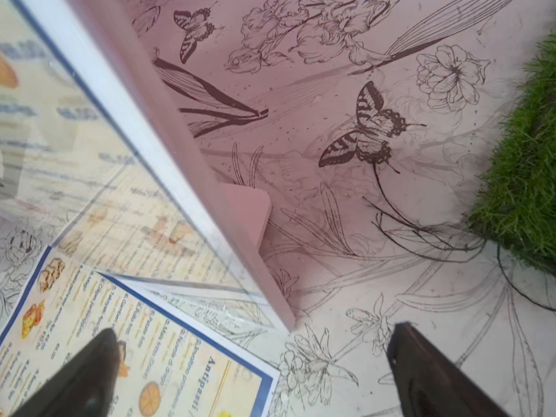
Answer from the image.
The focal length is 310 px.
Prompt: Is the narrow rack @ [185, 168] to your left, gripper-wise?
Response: yes

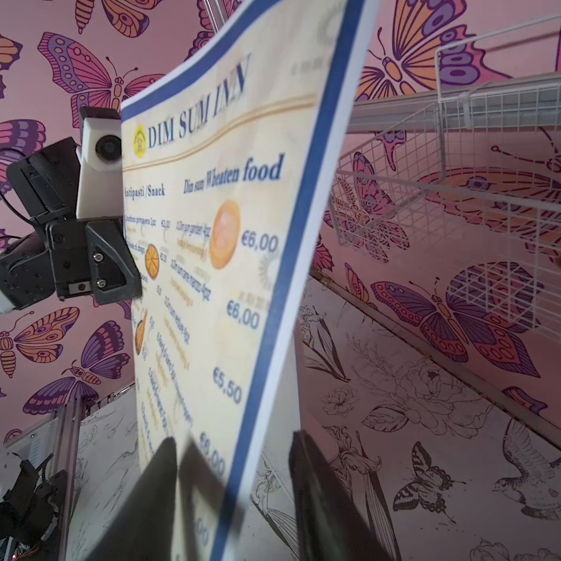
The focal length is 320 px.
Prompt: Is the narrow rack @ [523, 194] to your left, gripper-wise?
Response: no

